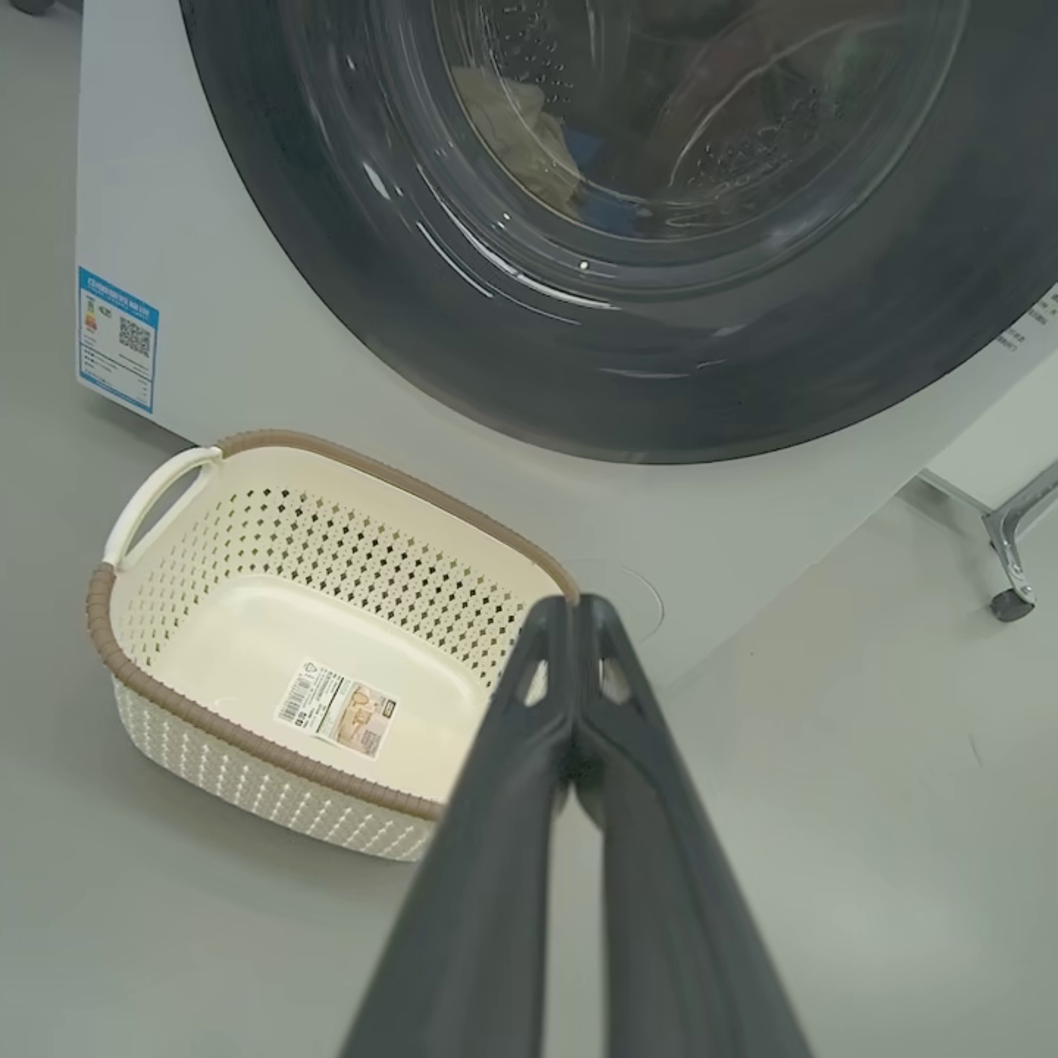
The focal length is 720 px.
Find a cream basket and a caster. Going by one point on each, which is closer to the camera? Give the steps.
Cream basket: pixel (140, 707), depth: about 38.2 cm
Caster: pixel (1005, 597), depth: about 116.6 cm
Comparison: 38.2 < 116.6
Closer to the camera: cream basket
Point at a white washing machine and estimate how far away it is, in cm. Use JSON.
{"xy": [130, 178], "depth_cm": 47.5}
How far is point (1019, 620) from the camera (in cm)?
119.2
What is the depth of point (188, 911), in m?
0.43
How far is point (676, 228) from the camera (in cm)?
45.3
